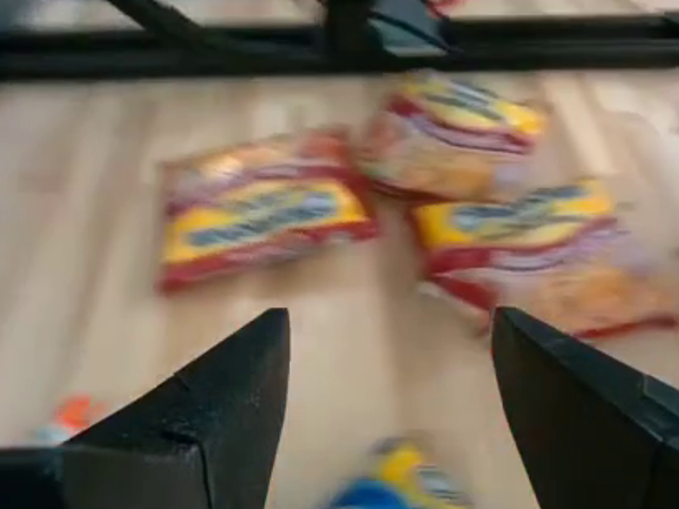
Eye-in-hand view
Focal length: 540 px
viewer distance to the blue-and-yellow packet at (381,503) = 22.3 centimeters
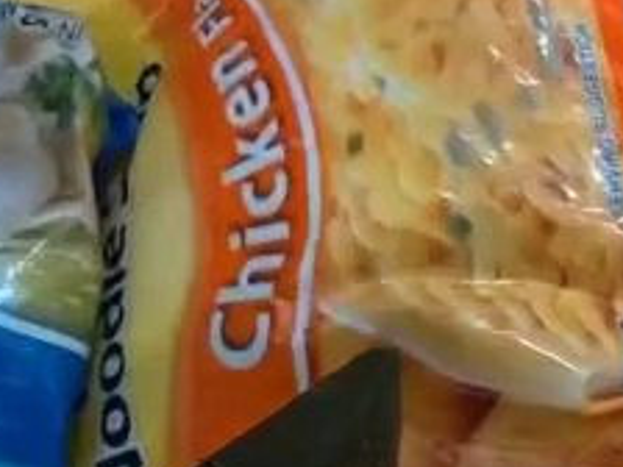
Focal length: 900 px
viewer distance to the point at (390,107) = 11.4 centimeters
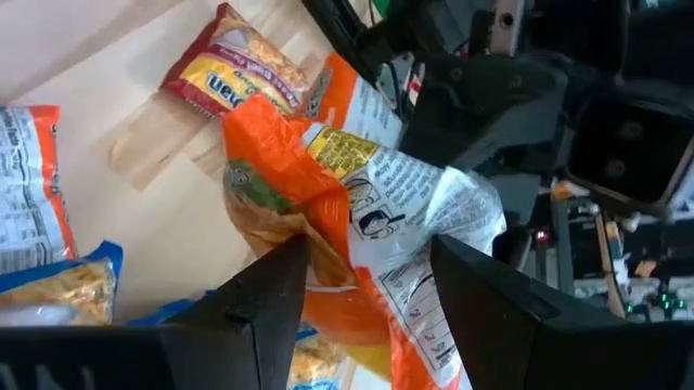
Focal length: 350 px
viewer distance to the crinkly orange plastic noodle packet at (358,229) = 9.8 centimeters
